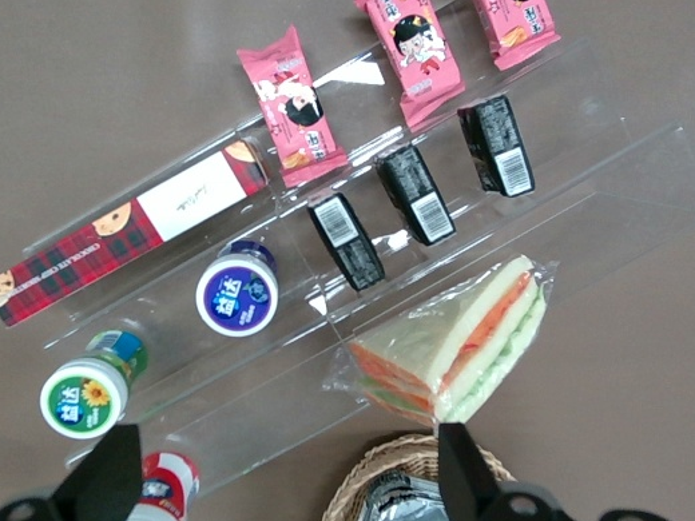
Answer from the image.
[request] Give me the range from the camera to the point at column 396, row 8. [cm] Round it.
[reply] The camera is 42 centimetres from the point at column 396, row 8.
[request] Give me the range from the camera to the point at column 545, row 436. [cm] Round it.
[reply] The camera is 58 centimetres from the point at column 545, row 436.
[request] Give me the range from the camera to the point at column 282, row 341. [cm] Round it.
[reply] The camera is 53 centimetres from the point at column 282, row 341.
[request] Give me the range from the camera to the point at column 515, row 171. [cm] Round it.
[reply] The camera is 38 centimetres from the point at column 515, row 171.
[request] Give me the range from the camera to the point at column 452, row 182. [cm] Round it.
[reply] The camera is 51 centimetres from the point at column 452, row 182.
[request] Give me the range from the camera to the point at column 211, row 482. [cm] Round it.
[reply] The camera is 56 centimetres from the point at column 211, row 482.
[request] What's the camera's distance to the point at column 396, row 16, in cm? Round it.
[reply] Depth: 42 centimetres.
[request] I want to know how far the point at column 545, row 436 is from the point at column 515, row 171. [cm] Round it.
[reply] ~35 centimetres
